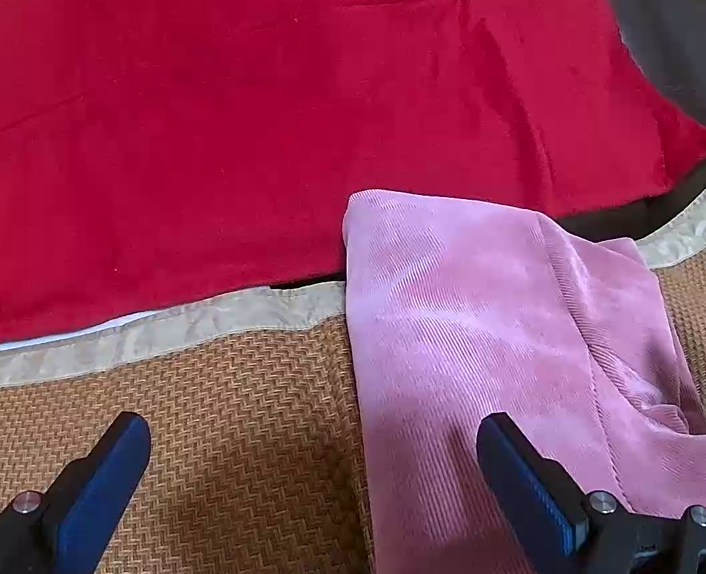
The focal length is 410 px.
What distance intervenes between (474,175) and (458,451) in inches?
12.84

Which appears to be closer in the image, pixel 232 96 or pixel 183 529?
pixel 183 529

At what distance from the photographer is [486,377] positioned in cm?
16.6

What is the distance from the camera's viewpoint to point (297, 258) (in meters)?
0.368

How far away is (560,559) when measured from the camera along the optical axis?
0.217ft

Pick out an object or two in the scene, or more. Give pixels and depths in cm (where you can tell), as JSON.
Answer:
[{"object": "woven mat", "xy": [205, 443]}, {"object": "pink garment", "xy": [498, 376], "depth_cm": 16.7}, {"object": "red blanket", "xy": [211, 96], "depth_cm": 35.0}]

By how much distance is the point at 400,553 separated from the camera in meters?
0.131

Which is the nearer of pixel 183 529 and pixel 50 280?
pixel 183 529

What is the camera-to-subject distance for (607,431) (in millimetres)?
150

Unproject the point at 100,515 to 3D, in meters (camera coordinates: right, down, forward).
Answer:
(-0.056, 0.052, 0.069)

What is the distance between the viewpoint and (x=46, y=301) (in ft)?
1.122

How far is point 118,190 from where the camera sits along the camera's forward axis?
1.141 feet

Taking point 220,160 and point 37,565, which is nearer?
point 37,565

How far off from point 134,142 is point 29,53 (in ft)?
0.652

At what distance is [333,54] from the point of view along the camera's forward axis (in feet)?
1.212

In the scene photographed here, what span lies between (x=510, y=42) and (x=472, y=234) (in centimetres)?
32.5

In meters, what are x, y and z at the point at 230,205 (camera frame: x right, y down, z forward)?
(-0.114, -0.078, 0.370)

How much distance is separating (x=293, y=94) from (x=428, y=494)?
35.8cm
